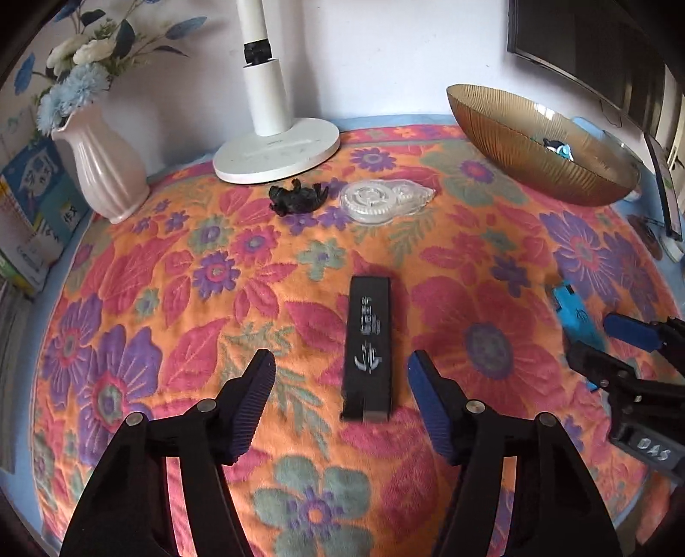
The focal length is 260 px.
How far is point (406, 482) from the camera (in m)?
0.10
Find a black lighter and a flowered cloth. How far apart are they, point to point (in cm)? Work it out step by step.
Black lighter: at (368, 348), depth ≈ 12.7 cm
Flowered cloth: at (180, 274), depth ≈ 18.2 cm
Gap across the image ≈ 14.7 cm
Depth gap = 18.2 - 12.7 = 5.5 cm
Total distance = √(gap across the image² + depth gap²) = √(14.7² + 5.5²) = 15.7 cm
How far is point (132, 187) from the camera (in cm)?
23.9
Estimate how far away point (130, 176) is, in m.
0.23
